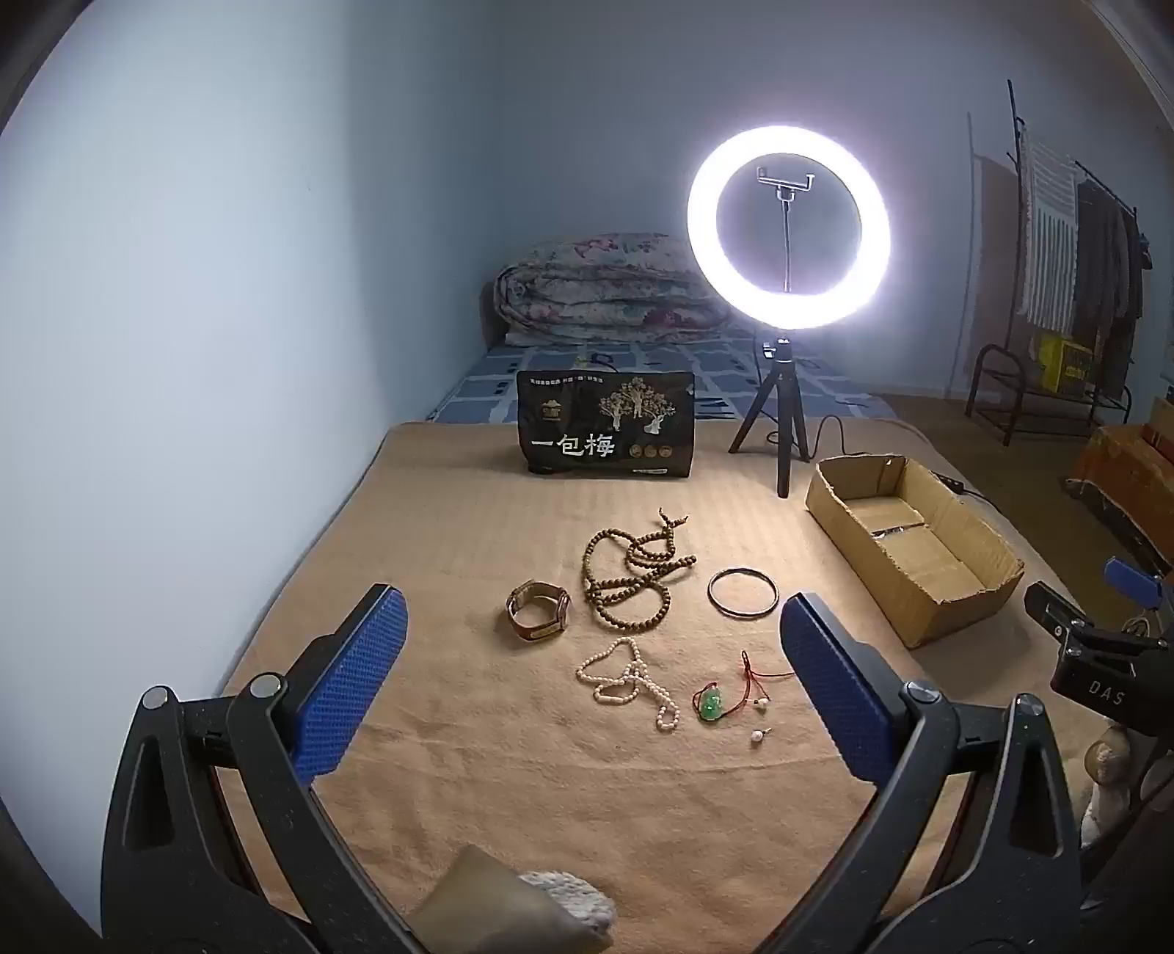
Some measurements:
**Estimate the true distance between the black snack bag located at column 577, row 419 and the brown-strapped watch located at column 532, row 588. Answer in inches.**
Around 10.1 in

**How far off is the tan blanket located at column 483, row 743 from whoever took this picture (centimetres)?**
Around 28.1 cm

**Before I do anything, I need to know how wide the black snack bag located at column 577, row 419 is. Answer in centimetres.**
Around 13.0 cm

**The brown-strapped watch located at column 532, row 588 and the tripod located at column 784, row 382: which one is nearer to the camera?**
The brown-strapped watch

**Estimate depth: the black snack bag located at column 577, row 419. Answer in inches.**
Around 23.4 in

